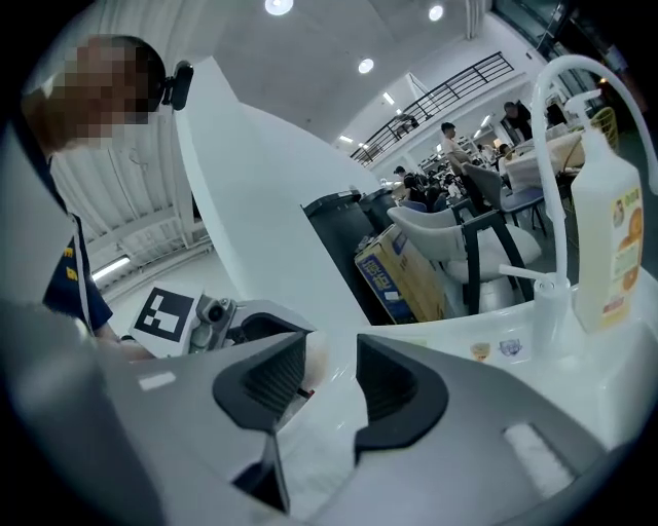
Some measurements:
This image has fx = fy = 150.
[INFO] the spot at (418, 331) distance to camera: 0.31 meters
[INFO] depth reading for the spot at (413, 137): 3.71 meters
[INFO] the spot at (220, 290) to the spot at (433, 210) straight line: 5.44 meters
[INFO] spatial distance the spot at (418, 331) to the spot at (210, 148): 0.72 meters
[INFO] sensor-to-spot at (433, 210) distance: 3.38 meters
[INFO] the spot at (431, 141) rearward offset from the spot at (220, 290): 0.50 meters
[INFO] depth reading for the spot at (476, 237): 0.36 meters
